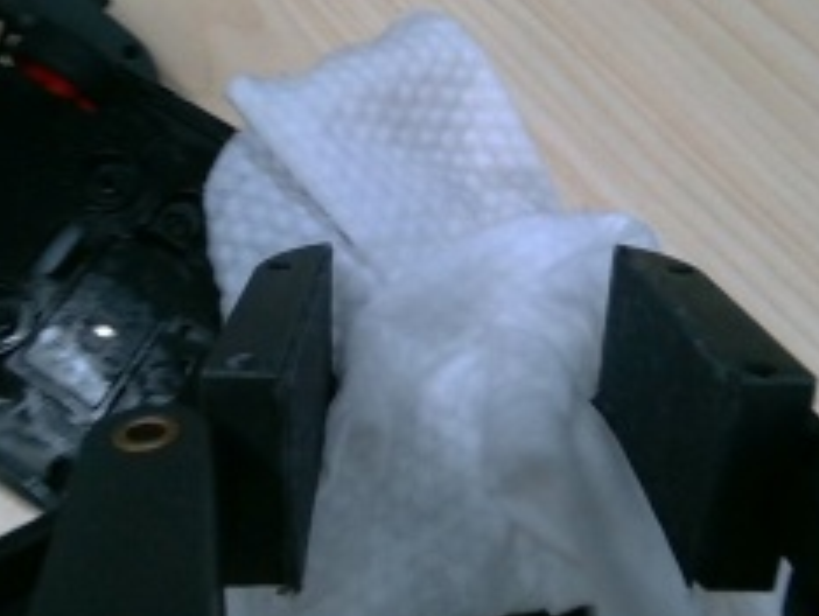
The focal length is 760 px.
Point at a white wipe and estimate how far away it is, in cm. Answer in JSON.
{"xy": [484, 523], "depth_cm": 9.0}
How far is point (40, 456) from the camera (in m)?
0.108
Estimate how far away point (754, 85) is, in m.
0.188
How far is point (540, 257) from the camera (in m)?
0.101
